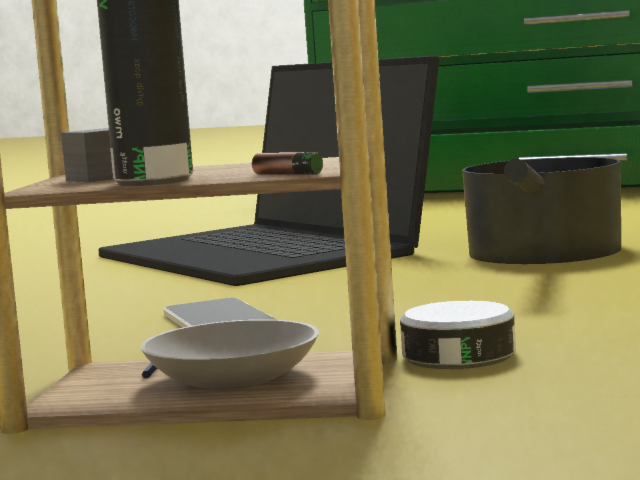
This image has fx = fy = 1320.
Find the depth of the cube at [87, 155]. Answer in a sentence. That's 0.913 meters.
what is the distance from camera to the pot at [544, 210] minus the distance to the bowl at [230, 345]
Answer in a sentence. The pot at [544, 210] is 0.378 meters farther back.
How far into the scene is the battery at [287, 163], counting from the camera? Tell me briefly. Depth: 0.857 meters.
What's the z-distance of the point at [178, 321] from the camera? Tell me briefly. 1.180 meters, roughly.
Calculate the distance from the point at [142, 247] to the pot at [544, 210]. Answer in a sentence. I get 0.523 meters.
